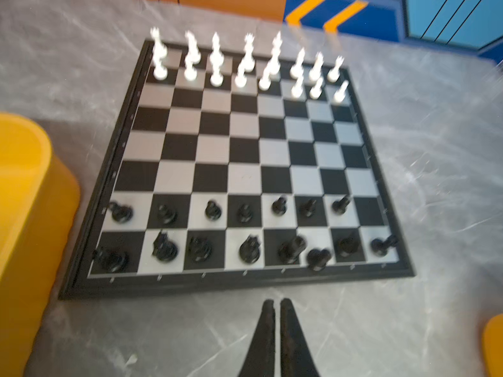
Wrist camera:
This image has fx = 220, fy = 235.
Query: If the black chessman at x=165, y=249 were slid right in the camera's view with the gripper held still, would the two get closer?
A. no
B. yes
Result: B
Query: Which half of the picture (right or left) would you mask so that the black chessman stays visible?
A. left
B. right
Result: B
Query: Which half of the picture would contain the black pawn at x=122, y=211, left or right, after a flip that keeps the left and right edges where they are?
A. left
B. right
Result: A
Query: If the black pawn must leave the photo by the nearest side, which way does it travel, right or left?
A. right
B. left
Result: B
